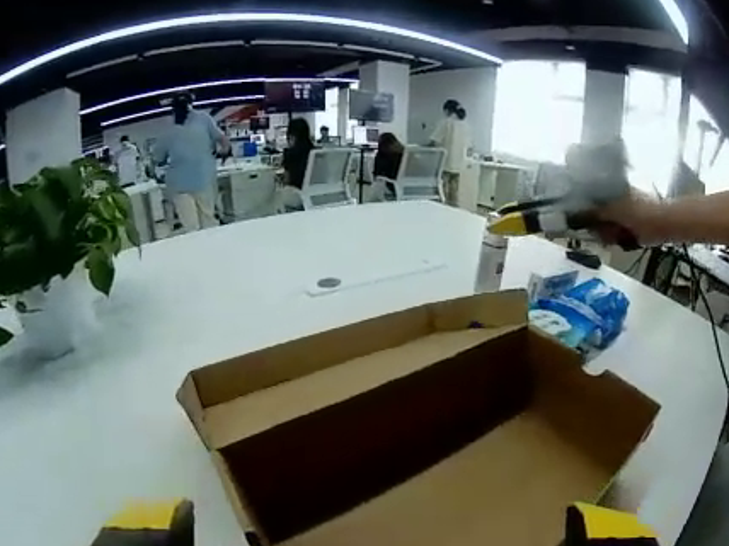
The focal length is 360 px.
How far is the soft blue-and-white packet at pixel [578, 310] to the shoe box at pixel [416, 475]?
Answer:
Roughly 34.9 centimetres in a straight line.
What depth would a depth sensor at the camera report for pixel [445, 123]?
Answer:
It's roughly 334.1 centimetres from the lens.
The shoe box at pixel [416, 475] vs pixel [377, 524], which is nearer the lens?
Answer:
It's pixel [377, 524].
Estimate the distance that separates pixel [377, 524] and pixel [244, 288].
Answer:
The distance is about 47.3 centimetres.
